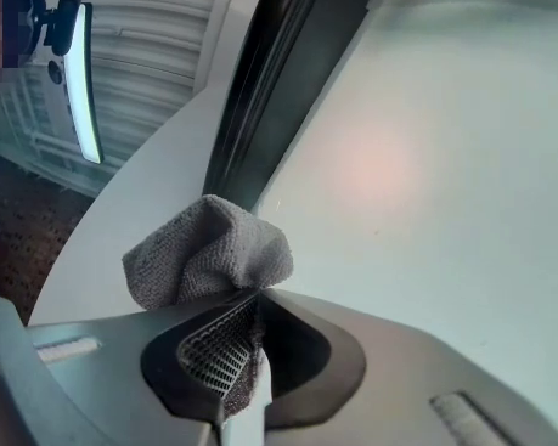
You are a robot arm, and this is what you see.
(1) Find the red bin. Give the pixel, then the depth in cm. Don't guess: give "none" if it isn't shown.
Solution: none
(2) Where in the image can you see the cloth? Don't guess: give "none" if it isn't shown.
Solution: (206, 250)
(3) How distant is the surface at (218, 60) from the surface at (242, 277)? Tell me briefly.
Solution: Roughly 121.4 cm.
